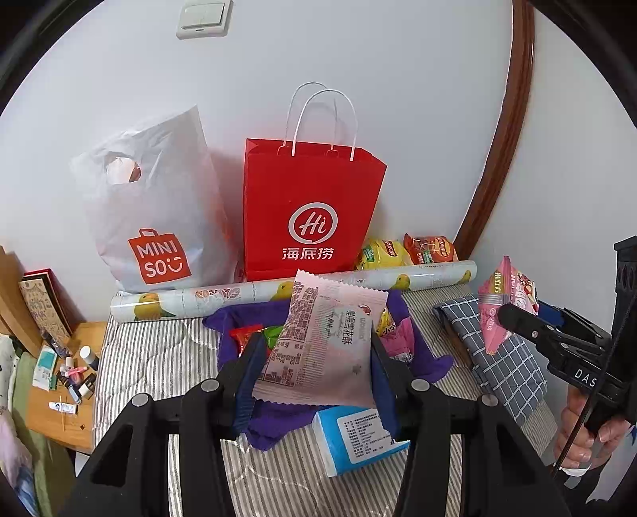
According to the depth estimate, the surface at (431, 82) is 37.1 cm from the camera.
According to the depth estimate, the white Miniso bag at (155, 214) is 27.6 cm from the camera.
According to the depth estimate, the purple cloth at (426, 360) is 37.9 cm from the camera.
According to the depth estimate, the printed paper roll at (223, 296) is 38.6 cm from the camera.
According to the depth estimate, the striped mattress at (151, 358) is 32.5 cm from the camera.
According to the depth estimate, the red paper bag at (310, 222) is 40.4 cm from the camera.
